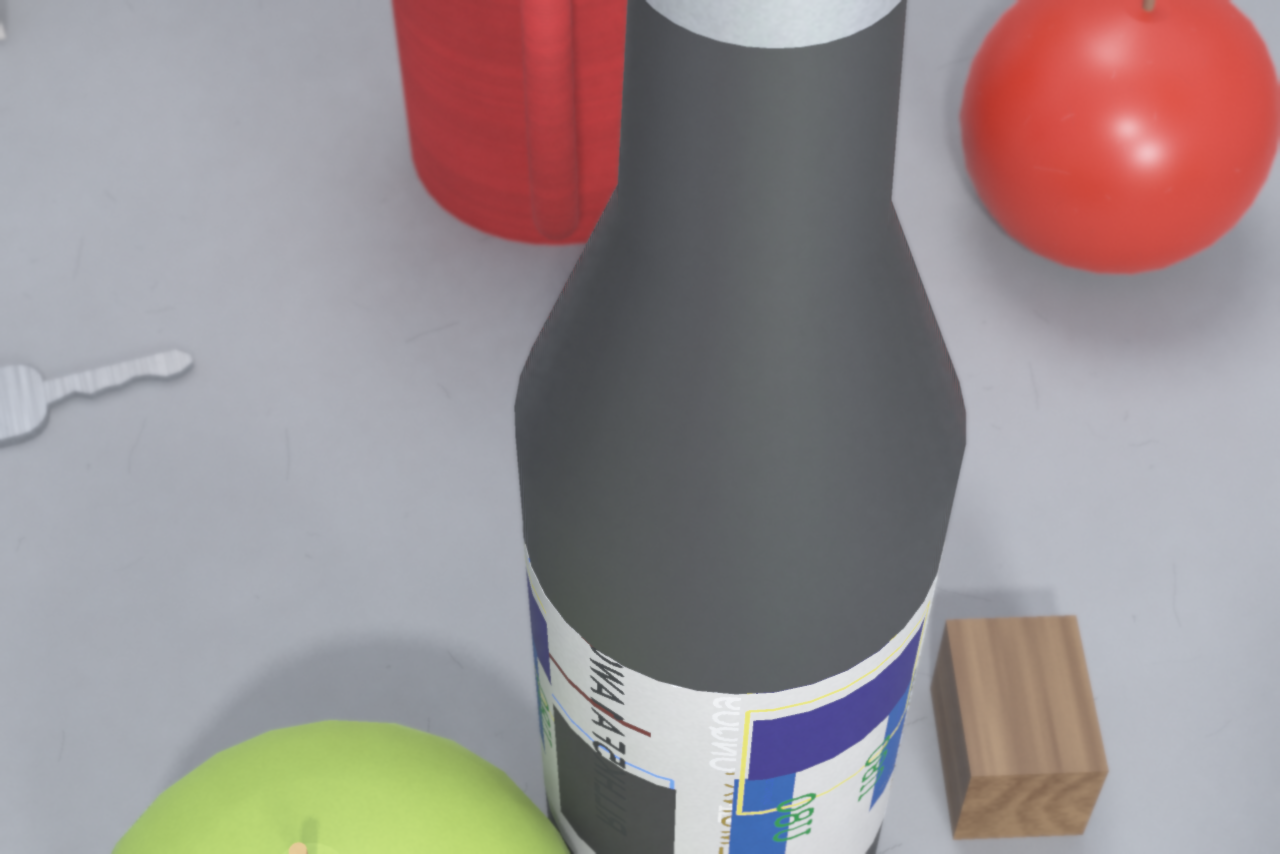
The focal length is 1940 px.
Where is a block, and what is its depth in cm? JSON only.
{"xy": [1017, 727], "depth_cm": 35.5}
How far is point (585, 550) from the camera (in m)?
0.244
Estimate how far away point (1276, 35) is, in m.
0.508
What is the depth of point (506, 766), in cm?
37.9
